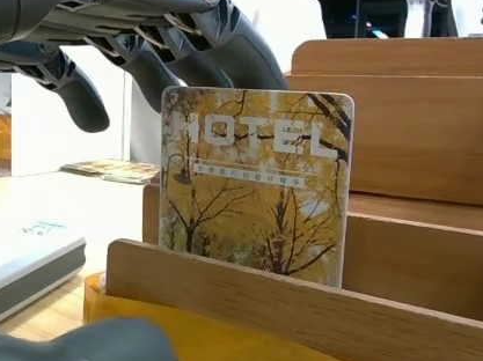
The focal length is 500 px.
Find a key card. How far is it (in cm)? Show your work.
Location: (256, 184)
Endpoints: (160, 177), (348, 191)
Size in pixels = sqrt((348 - 160)^2 + (191 - 177)^2) = 189 px
Physical size ≈ 4.9 cm
Distance = focal length * physical size / size in pixels = 500 * 4.9 / 189 = 13.0 cm
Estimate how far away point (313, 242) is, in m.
0.118
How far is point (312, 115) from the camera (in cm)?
11.7
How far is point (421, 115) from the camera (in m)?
0.194
